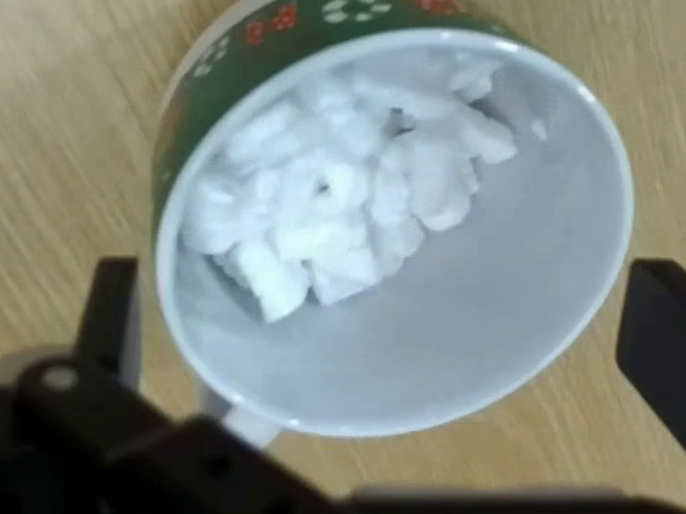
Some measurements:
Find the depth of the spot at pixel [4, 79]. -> Approx. 26.6 cm.
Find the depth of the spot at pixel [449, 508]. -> Approx. 10.0 cm.
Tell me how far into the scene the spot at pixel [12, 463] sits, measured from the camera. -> Approx. 10.9 cm.
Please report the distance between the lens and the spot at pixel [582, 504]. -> Approx. 10.3 cm.
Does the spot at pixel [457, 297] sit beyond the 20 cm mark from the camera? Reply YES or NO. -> YES.
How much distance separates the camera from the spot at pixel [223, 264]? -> Approx. 26.9 cm.
